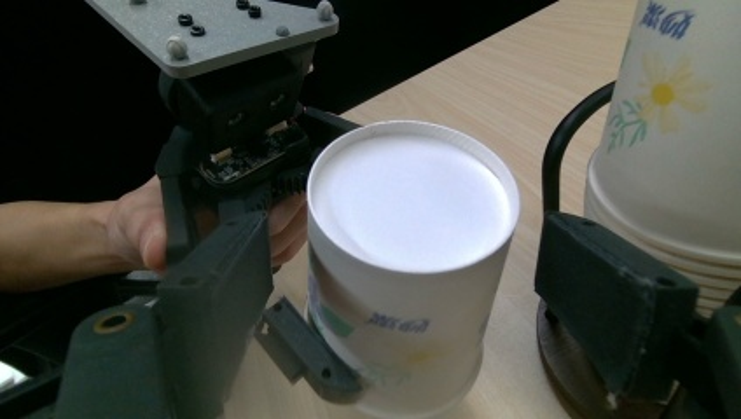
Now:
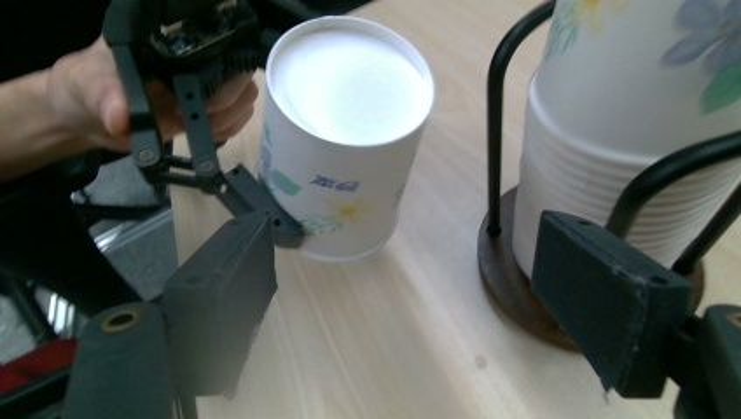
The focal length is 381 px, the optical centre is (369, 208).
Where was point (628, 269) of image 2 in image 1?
on the gripper
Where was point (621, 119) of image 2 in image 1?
[709, 215]
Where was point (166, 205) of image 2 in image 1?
hidden
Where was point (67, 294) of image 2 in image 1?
hidden
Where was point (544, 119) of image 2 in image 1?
[612, 210]
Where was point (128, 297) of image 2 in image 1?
hidden
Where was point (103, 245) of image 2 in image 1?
hidden
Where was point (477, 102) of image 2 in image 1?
[516, 175]
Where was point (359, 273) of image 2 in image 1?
hidden
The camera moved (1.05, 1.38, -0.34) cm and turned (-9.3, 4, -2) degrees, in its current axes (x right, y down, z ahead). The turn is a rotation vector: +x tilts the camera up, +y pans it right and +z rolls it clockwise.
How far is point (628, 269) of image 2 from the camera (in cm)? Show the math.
Same point in image 1: it moves with the camera, so can't triangulate
Depth by eye ~ 6.7 cm
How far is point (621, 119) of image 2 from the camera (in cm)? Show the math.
Same point in image 1: (709, 215)
Lens distortion: small
With the camera's turn undone = (709, 215) rotated by (9.3, -4, 2) degrees = (667, 165)
Disparity in x = 667 - 621 = 46 px
Pixels from centre = 667 - 369 = 298 px
Depth = (focal length * move right - pixels from centre * move ahead) / disparity = (381 * 1.05 - 298 * (-0.34)) / 46 = (400.05 - (-101.32)) / 46 = 501.37 / 46 = 10.9 cm
